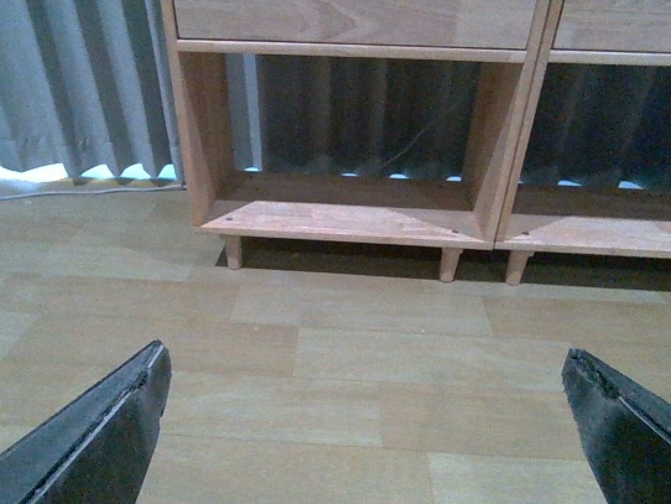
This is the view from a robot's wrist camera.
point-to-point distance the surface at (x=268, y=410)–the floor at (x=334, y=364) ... 5.6 in
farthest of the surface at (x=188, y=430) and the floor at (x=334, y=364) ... the floor at (x=334, y=364)
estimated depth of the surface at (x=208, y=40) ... 30.8 in
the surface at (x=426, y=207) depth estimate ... 43.1 in
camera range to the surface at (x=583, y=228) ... 40.9 in
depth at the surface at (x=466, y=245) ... 39.0 in
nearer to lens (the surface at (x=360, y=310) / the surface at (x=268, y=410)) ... the surface at (x=268, y=410)
